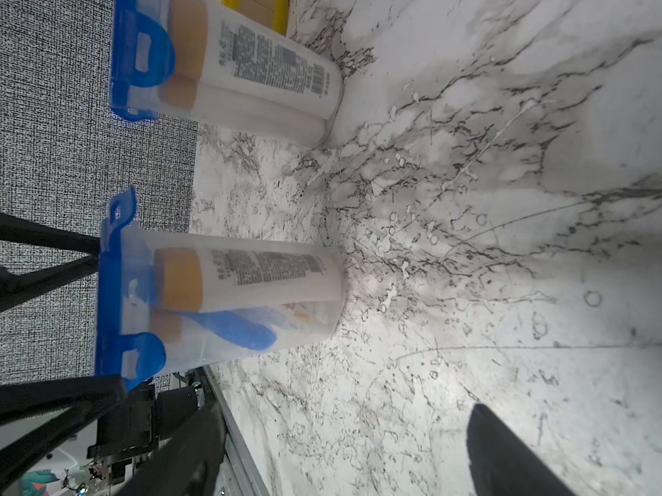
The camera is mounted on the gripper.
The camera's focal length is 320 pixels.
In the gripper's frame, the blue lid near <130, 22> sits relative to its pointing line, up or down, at 10.9 cm up.
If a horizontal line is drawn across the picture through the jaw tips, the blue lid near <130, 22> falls above it.
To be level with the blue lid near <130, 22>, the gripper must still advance 12.9 cm.
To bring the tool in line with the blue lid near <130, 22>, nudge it left.
